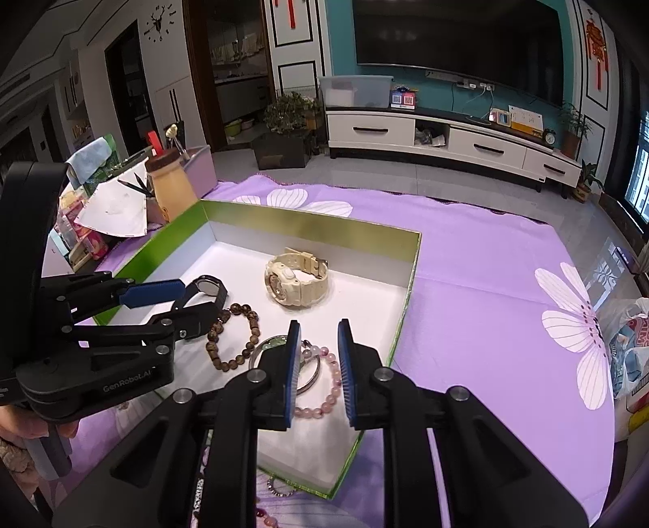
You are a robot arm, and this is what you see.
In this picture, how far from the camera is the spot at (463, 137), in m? 1.299 meters
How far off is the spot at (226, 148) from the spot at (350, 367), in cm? 285.1 centimeters
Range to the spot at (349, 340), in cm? 10.2 centimeters
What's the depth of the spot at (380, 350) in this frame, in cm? 20.5 centimeters
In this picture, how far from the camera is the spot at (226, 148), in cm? 239.5 centimeters
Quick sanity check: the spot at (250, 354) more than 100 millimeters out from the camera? yes
